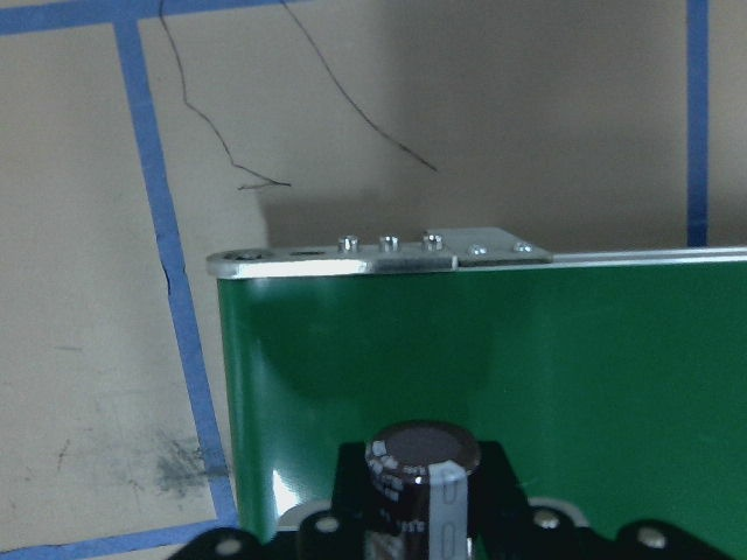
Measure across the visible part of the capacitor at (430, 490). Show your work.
Physical size ≈ 2.1 cm
Edges: (375, 490), (468, 490)
Apparent size = 468 - 375 = 93 px
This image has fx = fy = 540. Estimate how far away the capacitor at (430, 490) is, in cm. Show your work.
Depth = focal length × physical size / apparent size = 540 × 2.1 / 93 = 12.2 cm
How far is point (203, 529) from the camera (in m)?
0.271
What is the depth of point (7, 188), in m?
0.230
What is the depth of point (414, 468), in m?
0.115
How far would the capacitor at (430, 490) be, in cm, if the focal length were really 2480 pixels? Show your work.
Depth = focal length × physical size / apparent size = 2480 × 2.1 / 93 = 56.0 cm
